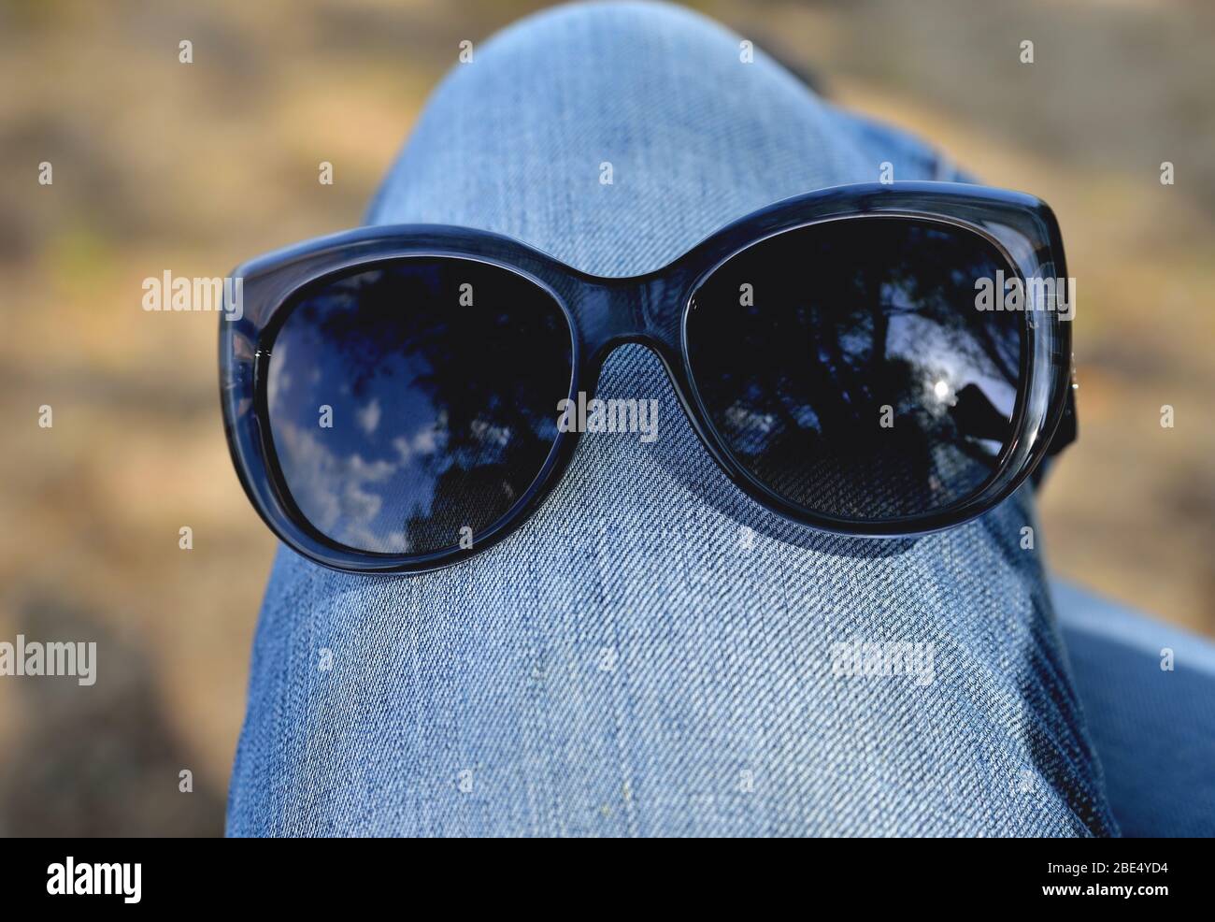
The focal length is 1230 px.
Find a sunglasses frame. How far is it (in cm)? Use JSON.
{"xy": [651, 328], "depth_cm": 21.1}
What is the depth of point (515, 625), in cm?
20.0
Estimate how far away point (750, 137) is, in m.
0.25
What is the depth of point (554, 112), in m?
0.25
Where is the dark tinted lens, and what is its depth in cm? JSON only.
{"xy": [859, 365], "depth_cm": 20.4}
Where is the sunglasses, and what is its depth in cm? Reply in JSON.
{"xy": [742, 340], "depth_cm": 21.0}
